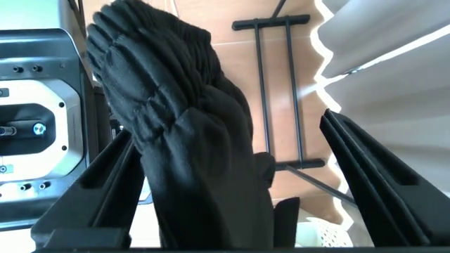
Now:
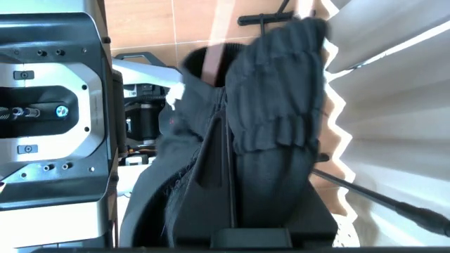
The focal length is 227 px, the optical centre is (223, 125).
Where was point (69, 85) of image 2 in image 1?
[45, 102]
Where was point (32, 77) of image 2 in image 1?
[7, 95]
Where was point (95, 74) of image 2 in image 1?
[74, 91]
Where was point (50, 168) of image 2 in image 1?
[26, 188]
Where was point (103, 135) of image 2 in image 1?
[81, 153]
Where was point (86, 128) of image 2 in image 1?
[64, 147]
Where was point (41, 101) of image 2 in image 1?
[17, 119]
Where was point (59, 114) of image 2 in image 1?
[36, 132]
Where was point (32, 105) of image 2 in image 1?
[8, 123]
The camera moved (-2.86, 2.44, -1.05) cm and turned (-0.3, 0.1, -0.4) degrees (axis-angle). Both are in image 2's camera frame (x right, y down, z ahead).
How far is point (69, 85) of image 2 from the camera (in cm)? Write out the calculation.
In image 1: (45, 102)
Lens distortion: small
With the camera's turn undone = (45, 102) rotated by (0.3, -0.1, 0.4) degrees = (44, 100)
Disparity in x = 44 − 69 = -25 px
Pixels from centre = 44 − 223 = -179 px
Depth = (focal length × move right − pixels from centre × move ahead) / disparity = (227 × (-2.86) − (-179) × (-1.05)) / (-25) = (-649.22 − 187.95) / (-25) = -837.17 / (-25) = 33.5 cm
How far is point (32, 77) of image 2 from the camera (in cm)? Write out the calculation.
In image 1: (7, 95)
Lens distortion: small
With the camera's turn undone = (7, 95) rotated by (0.3, -0.1, 0.4) degrees = (6, 92)
Disparity in x = 6 − 32 = -26 px
Pixels from centre = 6 − 223 = -217 px
Depth = (focal length × move right − pixels from centre × move ahead) / disparity = (227 × (-2.86) − (-217) × (-1.05)) / (-26) = (-649.22 − 227.85) / (-26) = -877.07 / (-26) = 33.7 cm
